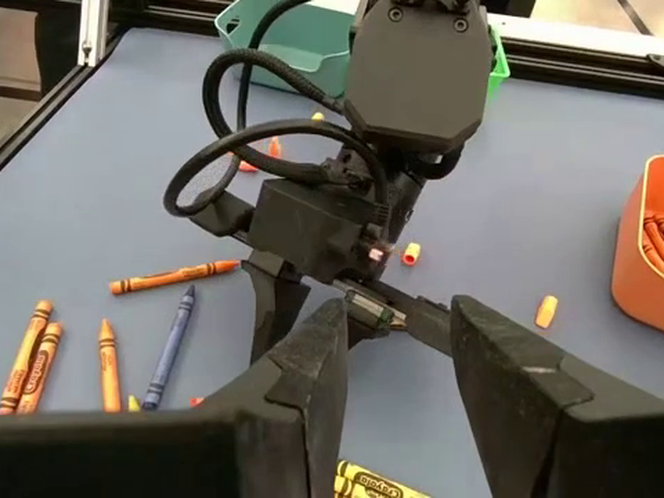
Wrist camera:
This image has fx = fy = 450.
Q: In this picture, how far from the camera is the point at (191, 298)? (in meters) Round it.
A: 0.32 meters.
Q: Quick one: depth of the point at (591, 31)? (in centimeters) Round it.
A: 66 centimeters.
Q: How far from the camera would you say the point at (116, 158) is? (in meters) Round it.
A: 0.42 meters.
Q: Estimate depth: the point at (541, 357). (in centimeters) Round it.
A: 7 centimeters.
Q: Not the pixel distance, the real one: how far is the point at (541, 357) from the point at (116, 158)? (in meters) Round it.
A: 0.44 meters.
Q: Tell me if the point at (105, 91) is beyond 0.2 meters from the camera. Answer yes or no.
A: Yes.
